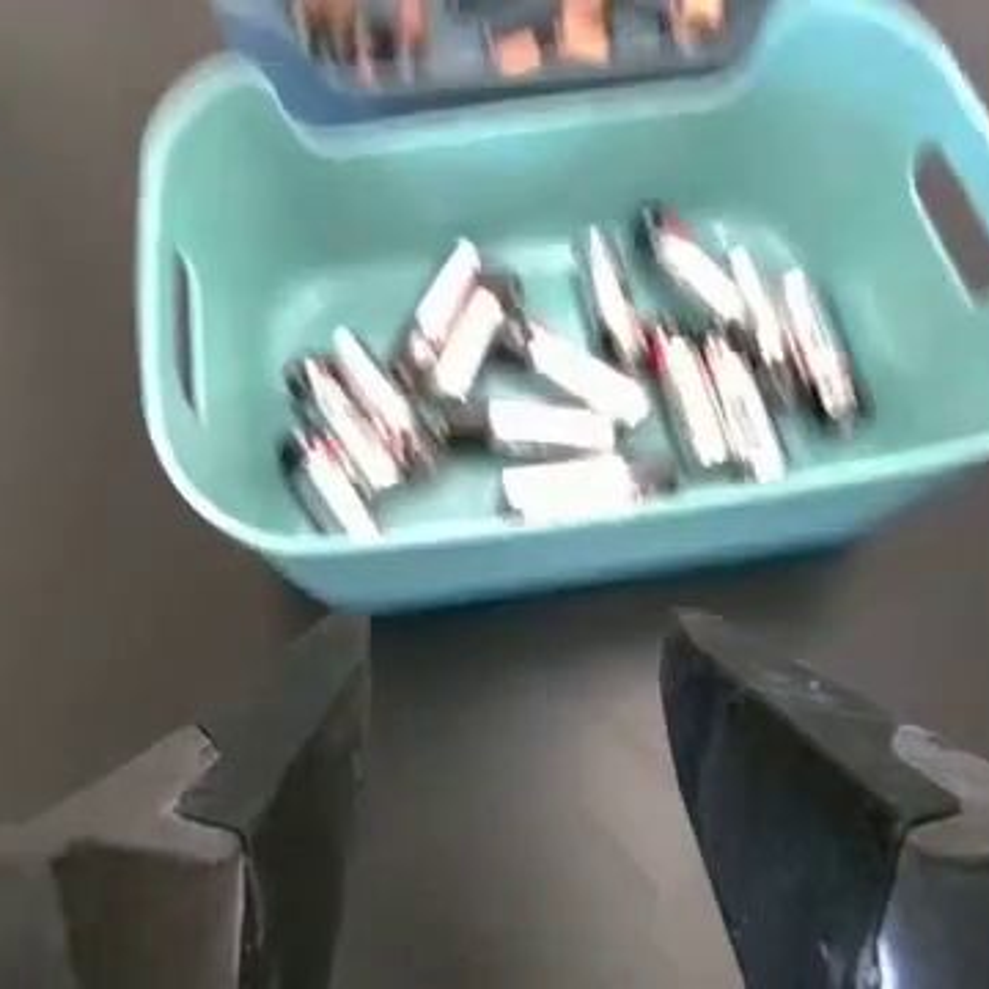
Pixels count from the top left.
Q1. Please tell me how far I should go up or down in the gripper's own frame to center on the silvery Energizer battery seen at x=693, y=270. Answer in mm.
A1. 26 up

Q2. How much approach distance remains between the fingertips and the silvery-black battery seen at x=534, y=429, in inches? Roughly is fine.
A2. 6

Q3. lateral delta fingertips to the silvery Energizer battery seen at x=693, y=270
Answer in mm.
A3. 75 right

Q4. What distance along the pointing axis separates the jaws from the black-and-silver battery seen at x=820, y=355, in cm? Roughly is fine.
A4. 17

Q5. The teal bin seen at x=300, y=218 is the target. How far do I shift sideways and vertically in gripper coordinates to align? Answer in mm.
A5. 49 left; 41 up

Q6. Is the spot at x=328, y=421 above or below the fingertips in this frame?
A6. above

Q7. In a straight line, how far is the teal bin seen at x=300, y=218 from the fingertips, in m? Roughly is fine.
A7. 0.20

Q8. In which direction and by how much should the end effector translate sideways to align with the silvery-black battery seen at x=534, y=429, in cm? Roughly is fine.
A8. 2 right

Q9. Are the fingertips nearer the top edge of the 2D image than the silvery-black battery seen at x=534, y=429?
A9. no

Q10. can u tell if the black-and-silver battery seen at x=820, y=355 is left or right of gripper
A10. right

